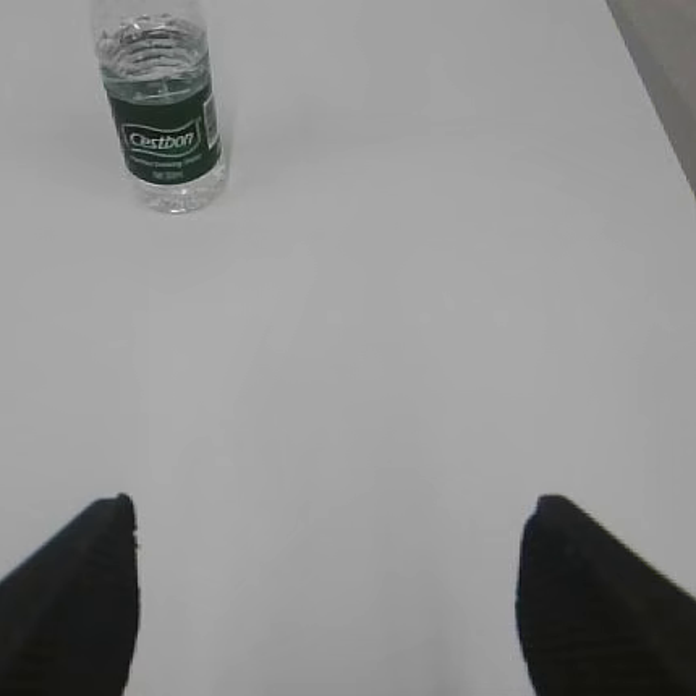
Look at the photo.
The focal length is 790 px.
Operator: Gripper vs the bottle @ (162,110) in the camera picture: move up or move down to point straight at it? Reply in plain English.
Robot: It's up.
Operator: Is the bottle @ (162,110) sitting left or right of the fingertips? Reply in plain English.
Robot: Left for the bottle @ (162,110).
Operator: how far forward along the gripper's pointing direction is the bottle @ (162,110) relative to the finger tips
Reply in plain English.
Robot: 0.319 metres more.
